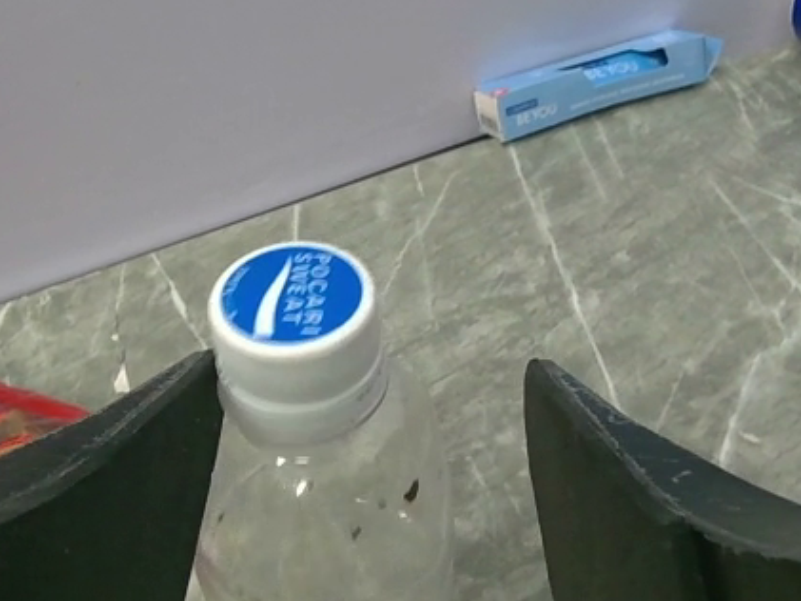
From the blue-and-white cap @ (293, 310), is the gripper toward the left or right edge of the image?
[A] left [B] right

B

Please state whether the bottle is down or up from the blue-and-white cap @ (293, 310) in the image frame.
[A] down [B] up

A

